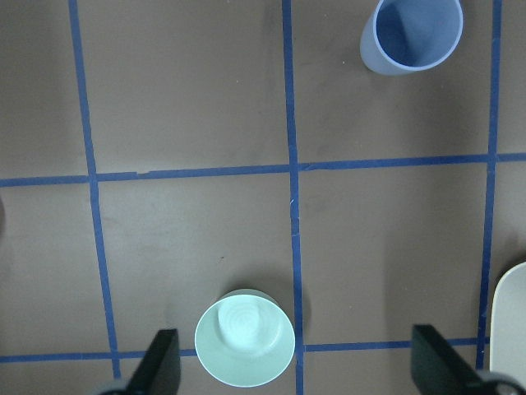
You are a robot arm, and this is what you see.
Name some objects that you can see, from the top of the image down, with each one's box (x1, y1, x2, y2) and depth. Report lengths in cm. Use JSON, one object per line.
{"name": "light blue cup", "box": [360, 0, 464, 76], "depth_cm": 43.0}
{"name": "white dish", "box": [490, 263, 526, 387], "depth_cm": 48.3}
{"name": "light green cup", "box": [195, 289, 295, 388], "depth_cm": 49.5}

